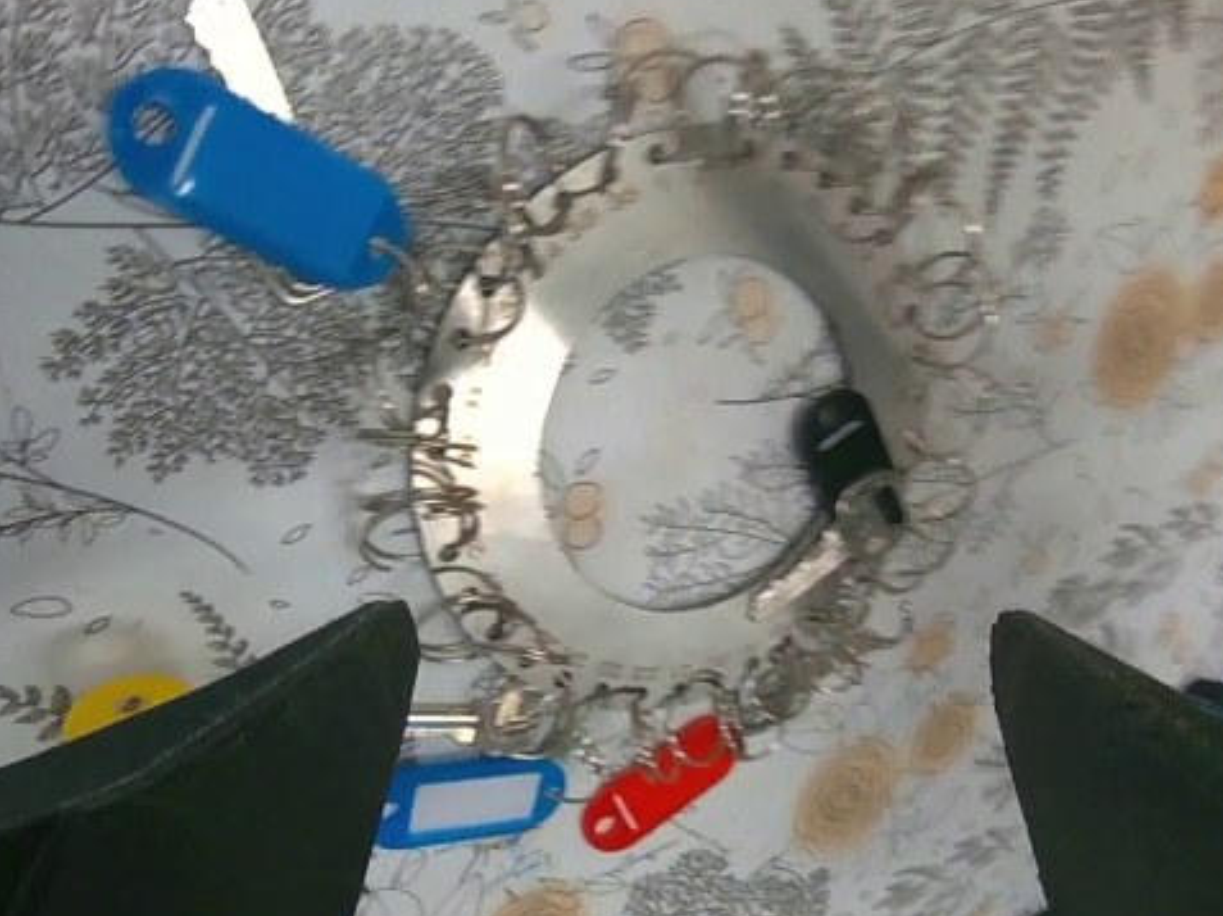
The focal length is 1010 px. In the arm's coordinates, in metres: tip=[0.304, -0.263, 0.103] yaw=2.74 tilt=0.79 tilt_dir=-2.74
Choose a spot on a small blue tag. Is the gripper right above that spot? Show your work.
Small blue tag: pixel (196, 147)
Where the gripper would land: (484, 491)
Gap right in the picture ≈ -0.046 m
Gap up in the picture ≈ 0.067 m
Picture right, in the arm's axes = (cos(yaw), sin(yaw)) = (cos(2.74), sin(2.74)) = (-0.920, 0.391)
Picture up, in the arm's axes = (-sin(yaw), cos(yaw)) = (-0.391, -0.920)
Move = gap right × picture right + gap up × picture up = -0.046 × (-0.920, 0.391) + 0.067 × (-0.391, -0.920) = (0.016, -0.080) m
Goal = tip + move = (0.304, -0.263) + (0.016, -0.080) = (0.320, -0.343) m
Distance to move = √(0.016² + (-0.080)²) = 0.082 m
Lined up (within 0.02 m)? 0.082 ≥ 0.02, so no
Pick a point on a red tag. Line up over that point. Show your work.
Red tag: pixel (639, 796)
Where the gripper would land: (484, 491)
Gap right in the picture ≈ 0.038 m
Gap up in the picture ≈ -0.092 m
Picture right, in the arm's axes = (cos(yaw), sin(yaw)) = (cos(2.74), sin(2.74)) = (-0.920, 0.391)
Picture up, in the arm's axes = (-sin(yaw), cos(yaw)) = (-0.391, -0.920)
Move = gap right × picture right + gap up × picture up = 0.038 × (-0.920, 0.391) + (-0.092) × (-0.391, -0.920) = (0.001, 0.099) m
Goal = tip + move = (0.304, -0.263) + (0.001, 0.099) = (0.305, -0.164) m
Distance to move = √(0.001² + 0.099²) = 0.099 m
Lined up before the move (within 0.02 m)? 0.099 ≥ 0.02, so no
